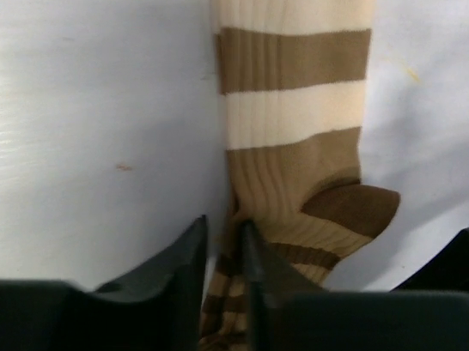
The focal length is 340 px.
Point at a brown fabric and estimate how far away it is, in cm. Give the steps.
Position in the image: (265, 62)
Edges: (293, 36), (293, 87)
Size in pixels = 87 - 36 = 51 px
True size ≈ 2.1 cm
Distance = focal length · true size / size in pixels = 340 · 2.1 / 51 = 14.0 cm
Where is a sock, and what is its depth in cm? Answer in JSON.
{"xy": [292, 38], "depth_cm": 13.9}
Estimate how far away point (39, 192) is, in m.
0.118
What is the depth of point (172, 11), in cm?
11.9
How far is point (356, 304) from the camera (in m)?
0.033
